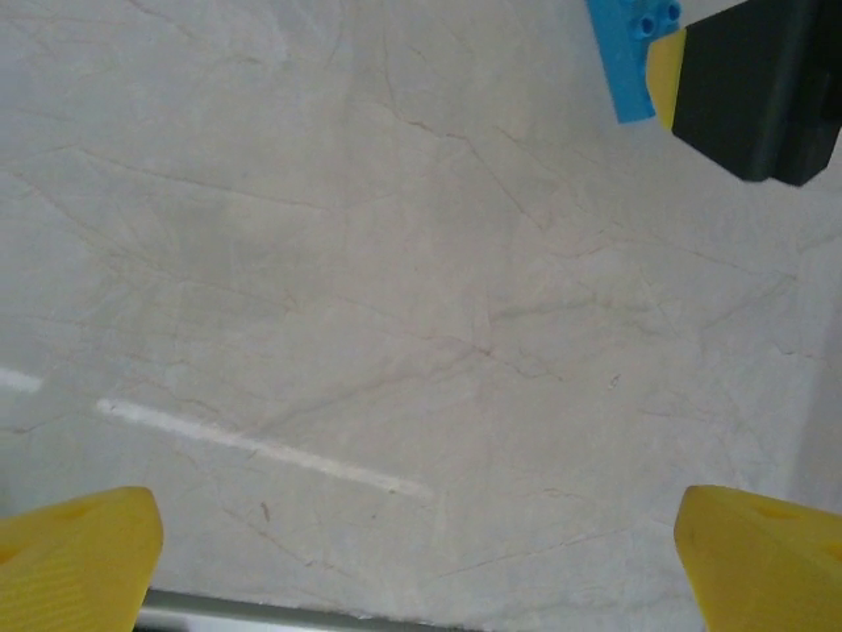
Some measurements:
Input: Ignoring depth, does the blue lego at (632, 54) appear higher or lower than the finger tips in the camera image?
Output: The blue lego at (632, 54) is higher in the camera image.
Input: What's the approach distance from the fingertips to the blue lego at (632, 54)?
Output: Close to 0.192 m.
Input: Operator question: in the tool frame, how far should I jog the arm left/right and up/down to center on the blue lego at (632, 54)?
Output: Move the gripper 0.099 m to the right and 0.078 m up.
